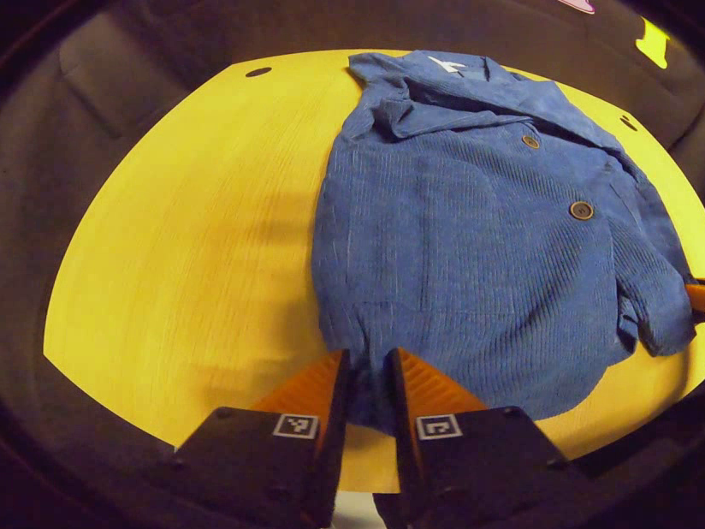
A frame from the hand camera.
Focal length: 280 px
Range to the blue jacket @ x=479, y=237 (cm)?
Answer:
16.6 centimeters
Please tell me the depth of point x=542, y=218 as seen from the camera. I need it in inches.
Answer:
6.4 inches
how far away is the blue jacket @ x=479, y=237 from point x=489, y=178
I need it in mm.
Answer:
66 millimeters
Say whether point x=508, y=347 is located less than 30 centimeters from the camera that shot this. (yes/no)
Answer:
Yes
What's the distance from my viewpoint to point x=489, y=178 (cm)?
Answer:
18.8 centimeters
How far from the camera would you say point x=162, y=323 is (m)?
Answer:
0.166 meters
